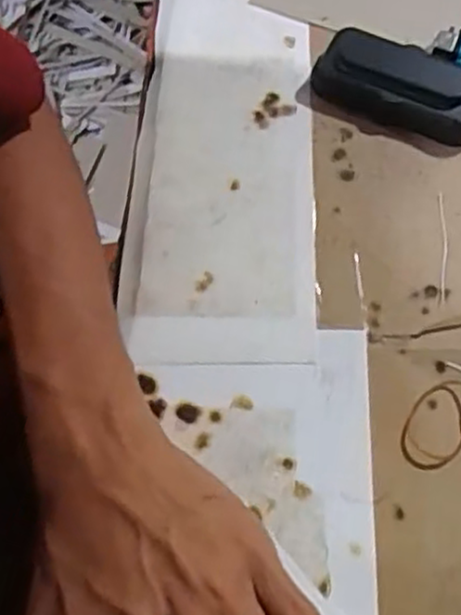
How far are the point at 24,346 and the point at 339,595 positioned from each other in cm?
19.0

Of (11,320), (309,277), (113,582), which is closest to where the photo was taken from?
(113,582)

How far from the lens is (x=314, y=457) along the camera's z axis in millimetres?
381

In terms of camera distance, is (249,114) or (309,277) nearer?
(309,277)

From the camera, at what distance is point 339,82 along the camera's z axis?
434 mm

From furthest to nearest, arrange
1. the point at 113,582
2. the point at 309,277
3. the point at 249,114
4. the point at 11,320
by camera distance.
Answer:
the point at 249,114
the point at 309,277
the point at 11,320
the point at 113,582

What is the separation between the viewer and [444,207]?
1.367ft

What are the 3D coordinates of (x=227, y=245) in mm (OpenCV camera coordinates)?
(-2, -37, 420)

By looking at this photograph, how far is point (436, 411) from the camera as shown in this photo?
1.251ft

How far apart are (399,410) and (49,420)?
174mm

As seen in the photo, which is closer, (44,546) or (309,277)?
(44,546)

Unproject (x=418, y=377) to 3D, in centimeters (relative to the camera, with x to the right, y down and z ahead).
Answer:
(10.0, 3.6, 38.8)

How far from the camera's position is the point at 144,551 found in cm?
32.6

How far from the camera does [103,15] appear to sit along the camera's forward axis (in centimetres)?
132.5

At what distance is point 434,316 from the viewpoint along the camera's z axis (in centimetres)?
39.5

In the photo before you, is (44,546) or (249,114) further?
(249,114)

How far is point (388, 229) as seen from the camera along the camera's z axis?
1.348 ft

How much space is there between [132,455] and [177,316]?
0.091 meters

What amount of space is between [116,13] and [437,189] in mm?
1086

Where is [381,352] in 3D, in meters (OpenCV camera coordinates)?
(0.081, 0.023, 0.392)

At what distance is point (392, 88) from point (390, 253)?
104 mm

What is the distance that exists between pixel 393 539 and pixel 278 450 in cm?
6.9

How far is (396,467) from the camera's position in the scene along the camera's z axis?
37.4 cm
